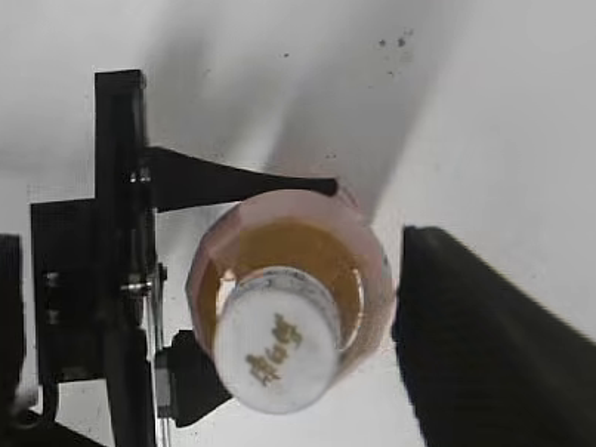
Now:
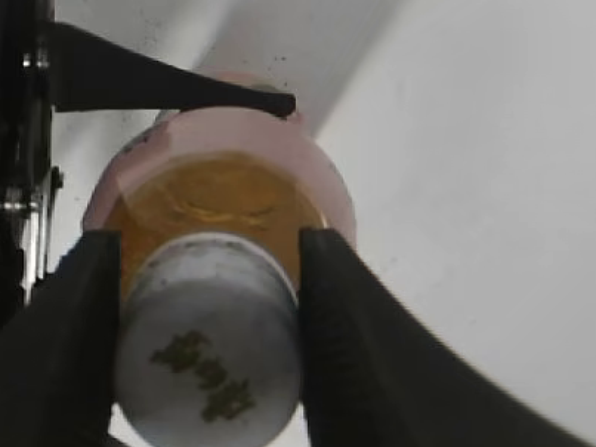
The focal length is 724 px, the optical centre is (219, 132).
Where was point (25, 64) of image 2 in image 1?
[132, 180]
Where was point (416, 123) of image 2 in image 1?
[457, 199]
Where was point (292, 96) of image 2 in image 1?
[334, 180]
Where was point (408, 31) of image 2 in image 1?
[438, 122]
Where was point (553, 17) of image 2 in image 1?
[561, 95]
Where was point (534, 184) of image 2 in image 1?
[573, 241]
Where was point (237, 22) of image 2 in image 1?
[292, 131]
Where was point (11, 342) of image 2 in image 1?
on the gripper
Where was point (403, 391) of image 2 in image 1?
on the gripper
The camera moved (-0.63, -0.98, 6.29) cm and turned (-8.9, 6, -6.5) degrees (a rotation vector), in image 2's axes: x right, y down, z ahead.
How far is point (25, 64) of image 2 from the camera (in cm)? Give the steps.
Match in image 1: (132, 180)
Lens distortion: small
Corrected for the turn = (132, 180) rotated by (8.9, -6, 6.5) degrees = (55, 52)
Disparity in x = 55 - 25 = 30 px
Pixels from centre = 55 - 219 = -164 px
Depth = (focal length * move right - pixels from centre * move ahead) / disparity = (724 * (-0.63) - (-164) * 6.29) / 30 = (-456.12 - (-1031.56)) / 30 = 575.44 / 30 = 19.2 cm
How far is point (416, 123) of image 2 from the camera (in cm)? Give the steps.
Match in image 1: (457, 199)
Lens distortion: small
Corrected for the turn = (457, 199) rotated by (8.9, -6, 6.5) degrees = (372, 108)
Disparity in x = 372 - 416 = -44 px
Pixels from centre = 372 - 219 = 153 px
Depth = (focal length * move right - pixels from centre * move ahead) / disparity = (724 * (-0.63) - 153 * 6.29) / (-44) = (-456.12 - 962.37) / (-44) = -1418.49 / (-44) = 32.2 cm
